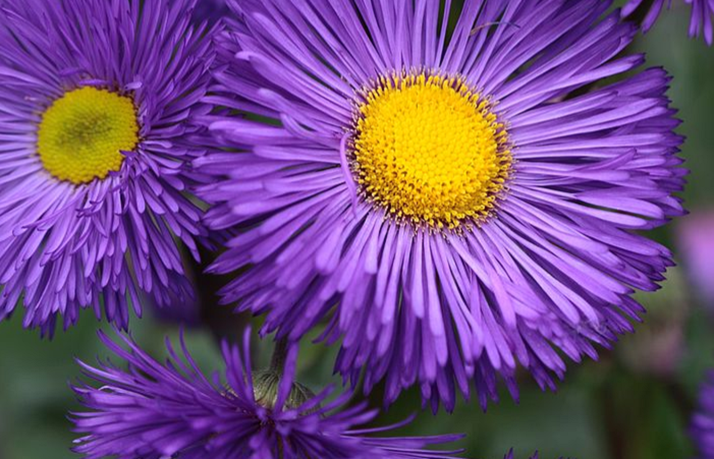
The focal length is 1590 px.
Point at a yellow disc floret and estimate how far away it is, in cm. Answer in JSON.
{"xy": [429, 150], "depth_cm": 14.1}
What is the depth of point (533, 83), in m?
0.14
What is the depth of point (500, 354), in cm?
12.8
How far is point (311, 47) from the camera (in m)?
0.14
